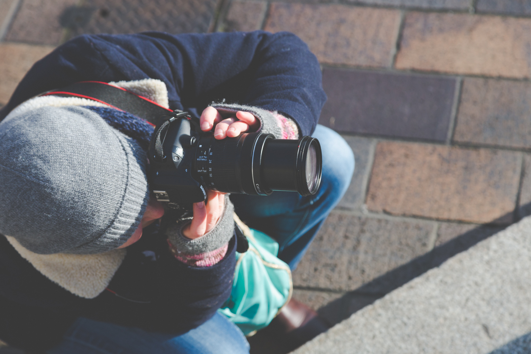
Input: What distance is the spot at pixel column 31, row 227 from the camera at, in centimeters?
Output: 78.3 cm
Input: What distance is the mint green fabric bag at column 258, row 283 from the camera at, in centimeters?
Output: 104.2 cm
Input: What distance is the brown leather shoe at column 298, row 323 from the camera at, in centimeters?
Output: 116.3 cm
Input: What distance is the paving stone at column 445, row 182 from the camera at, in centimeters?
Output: 125.3 cm
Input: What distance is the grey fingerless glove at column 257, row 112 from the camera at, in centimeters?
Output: 89.4 cm
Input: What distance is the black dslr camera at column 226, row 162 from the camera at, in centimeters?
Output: 82.2 cm
